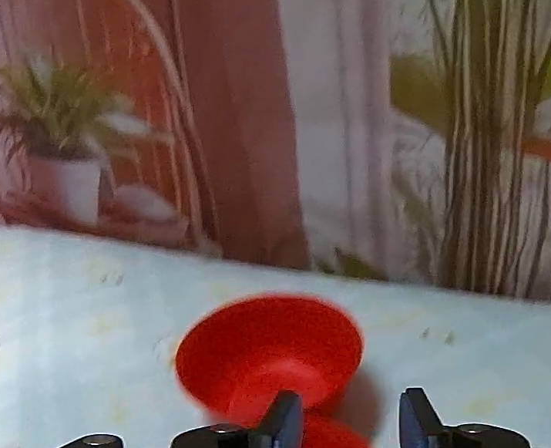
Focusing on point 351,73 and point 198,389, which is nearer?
point 198,389

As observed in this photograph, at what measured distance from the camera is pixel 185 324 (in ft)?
1.55

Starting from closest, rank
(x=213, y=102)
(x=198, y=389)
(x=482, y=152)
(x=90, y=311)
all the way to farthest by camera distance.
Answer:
(x=198, y=389) < (x=482, y=152) < (x=90, y=311) < (x=213, y=102)

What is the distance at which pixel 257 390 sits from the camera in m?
0.39

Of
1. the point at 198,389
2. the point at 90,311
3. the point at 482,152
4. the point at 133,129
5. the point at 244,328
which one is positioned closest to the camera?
the point at 198,389

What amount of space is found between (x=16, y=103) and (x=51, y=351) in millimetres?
383

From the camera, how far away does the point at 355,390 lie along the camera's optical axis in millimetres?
379

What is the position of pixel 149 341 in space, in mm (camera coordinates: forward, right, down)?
(457, -104, 94)

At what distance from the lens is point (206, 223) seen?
65.0 cm

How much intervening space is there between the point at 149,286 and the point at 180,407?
16.7 cm

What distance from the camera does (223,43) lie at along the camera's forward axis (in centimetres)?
51.5

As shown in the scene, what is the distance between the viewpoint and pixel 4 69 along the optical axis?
67.7 cm

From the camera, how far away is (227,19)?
0.50 metres

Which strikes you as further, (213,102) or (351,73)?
(213,102)

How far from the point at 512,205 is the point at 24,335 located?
446mm

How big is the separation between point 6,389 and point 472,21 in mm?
467

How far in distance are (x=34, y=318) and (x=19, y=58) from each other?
13.32 inches

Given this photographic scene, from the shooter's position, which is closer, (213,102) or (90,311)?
(90,311)

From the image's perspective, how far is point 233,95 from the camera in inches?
21.31

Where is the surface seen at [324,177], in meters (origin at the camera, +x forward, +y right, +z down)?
(0.541, 0.046, -0.043)

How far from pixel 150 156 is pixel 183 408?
12.78 inches

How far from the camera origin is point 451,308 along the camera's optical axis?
44.6 centimetres

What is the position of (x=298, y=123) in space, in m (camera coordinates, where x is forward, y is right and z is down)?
(0.525, 0.020, -0.092)
